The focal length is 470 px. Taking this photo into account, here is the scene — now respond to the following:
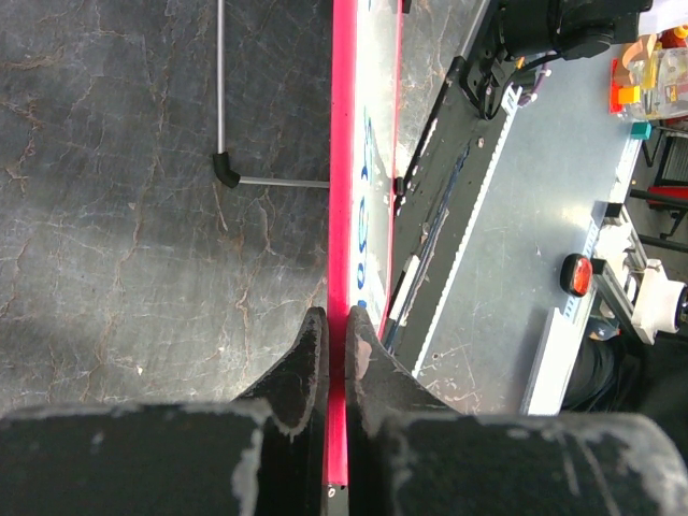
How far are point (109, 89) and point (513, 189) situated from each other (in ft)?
1.594

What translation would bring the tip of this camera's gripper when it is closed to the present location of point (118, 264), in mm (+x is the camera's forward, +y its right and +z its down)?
(132, -135, -15)

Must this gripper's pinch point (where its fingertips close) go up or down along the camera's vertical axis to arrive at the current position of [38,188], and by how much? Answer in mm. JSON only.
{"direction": "up", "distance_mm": 56}

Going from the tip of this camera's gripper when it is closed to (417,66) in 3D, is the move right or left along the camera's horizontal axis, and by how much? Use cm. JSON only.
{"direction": "right", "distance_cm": 7.2}

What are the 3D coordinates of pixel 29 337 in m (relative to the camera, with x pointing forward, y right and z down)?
(0.254, -0.174, 0.044)

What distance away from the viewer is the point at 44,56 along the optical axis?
24.1cm

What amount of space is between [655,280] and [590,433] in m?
1.136

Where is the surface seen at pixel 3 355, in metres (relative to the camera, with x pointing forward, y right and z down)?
(0.247, -0.183, 0.052)

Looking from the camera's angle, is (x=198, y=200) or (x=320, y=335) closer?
(x=320, y=335)

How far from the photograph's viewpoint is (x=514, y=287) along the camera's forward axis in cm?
63.7

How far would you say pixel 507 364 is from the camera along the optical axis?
25.78 inches

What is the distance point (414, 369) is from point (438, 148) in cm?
23.5

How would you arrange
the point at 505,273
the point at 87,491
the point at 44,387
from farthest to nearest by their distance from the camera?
1. the point at 505,273
2. the point at 44,387
3. the point at 87,491

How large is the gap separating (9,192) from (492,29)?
476 millimetres

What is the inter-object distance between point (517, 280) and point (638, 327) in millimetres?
519

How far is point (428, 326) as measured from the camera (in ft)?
1.673

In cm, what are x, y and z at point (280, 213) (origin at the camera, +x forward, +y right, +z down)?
(35.7, -4.9, -3.4)

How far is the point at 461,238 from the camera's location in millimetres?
531

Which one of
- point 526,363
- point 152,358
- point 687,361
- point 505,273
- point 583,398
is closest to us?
point 152,358

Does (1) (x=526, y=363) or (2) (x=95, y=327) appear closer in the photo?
(2) (x=95, y=327)

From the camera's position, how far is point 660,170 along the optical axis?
12.180 ft

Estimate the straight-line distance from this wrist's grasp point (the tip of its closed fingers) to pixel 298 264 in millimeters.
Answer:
230

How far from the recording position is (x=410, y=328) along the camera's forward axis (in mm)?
488

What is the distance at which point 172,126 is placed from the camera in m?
0.292

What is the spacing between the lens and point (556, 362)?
0.739 metres

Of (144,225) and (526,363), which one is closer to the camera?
(144,225)

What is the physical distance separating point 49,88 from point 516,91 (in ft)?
1.658
